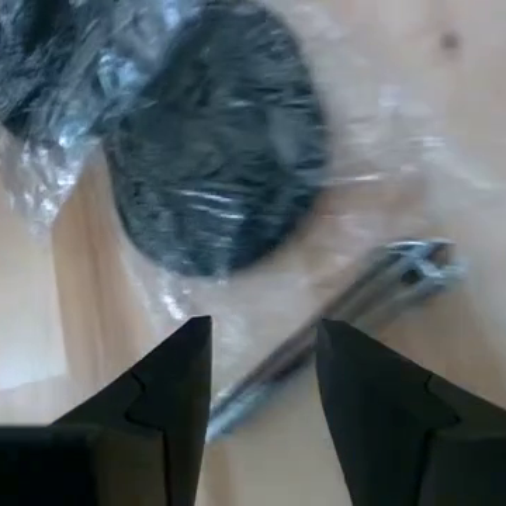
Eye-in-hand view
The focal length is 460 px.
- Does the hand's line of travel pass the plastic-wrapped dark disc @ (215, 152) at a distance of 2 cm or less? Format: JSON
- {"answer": false}
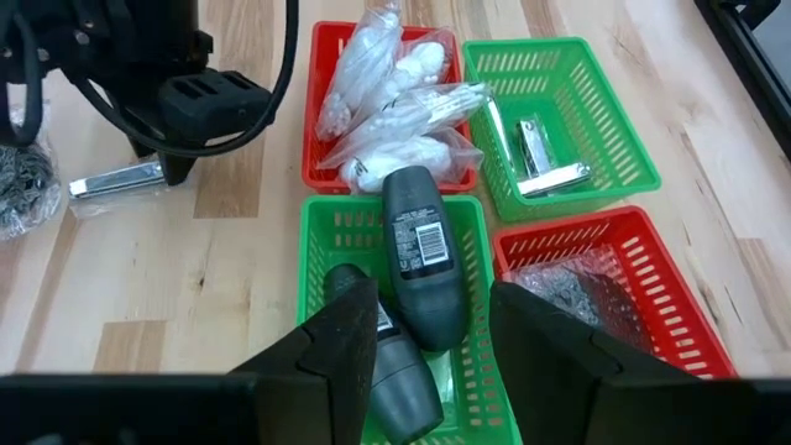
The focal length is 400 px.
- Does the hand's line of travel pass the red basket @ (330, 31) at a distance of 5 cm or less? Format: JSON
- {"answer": false}
